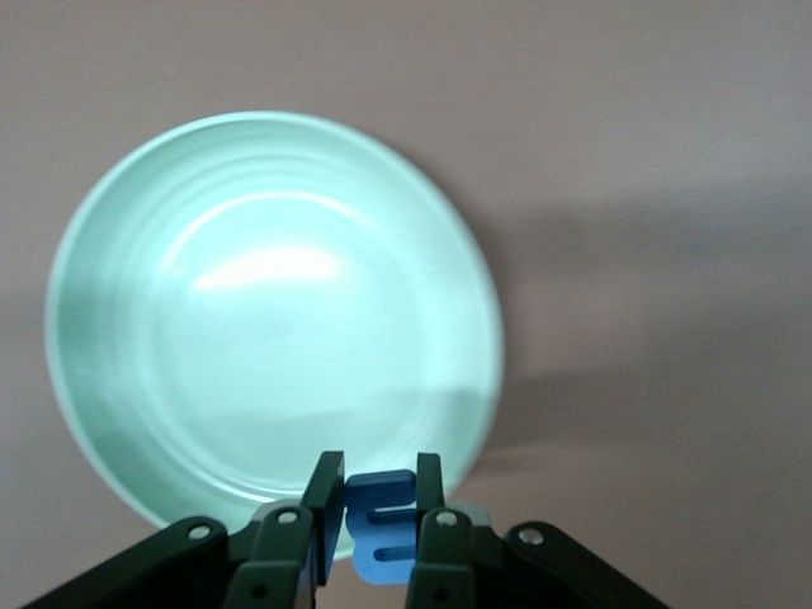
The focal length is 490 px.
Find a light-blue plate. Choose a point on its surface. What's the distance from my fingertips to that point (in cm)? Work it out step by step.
Where the fingertips would meet: at (379, 495), depth ≈ 16.4 cm
Light-blue plate: at (272, 297), depth ≈ 23.0 cm
Ahead = object depth - fingertip depth = 23.0 - 16.4 = 6.6 cm
Right of the fingertips ≈ -5.4 cm
Down from the fingertips ≈ -6.8 cm
Distance = sqrt(ahead^2 + right^2 + down^2) = sqrt(6.6^2 + (-5.4)^2 + (-6.8)^2) = 10.9 cm
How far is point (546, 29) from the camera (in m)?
0.208
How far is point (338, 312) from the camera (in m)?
0.228
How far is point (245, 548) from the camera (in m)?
0.111
